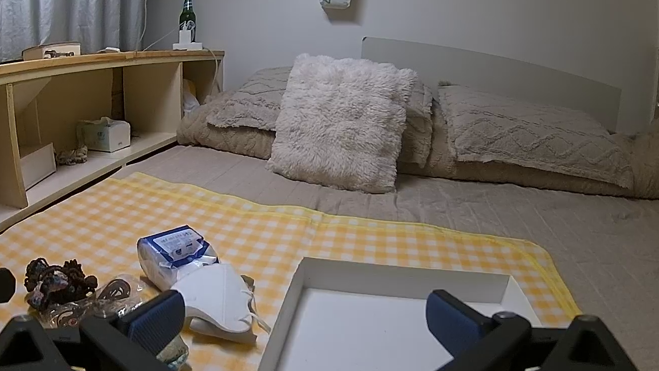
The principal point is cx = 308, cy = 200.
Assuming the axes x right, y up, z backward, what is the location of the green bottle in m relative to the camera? (-0.502, 0.759, -1.361)
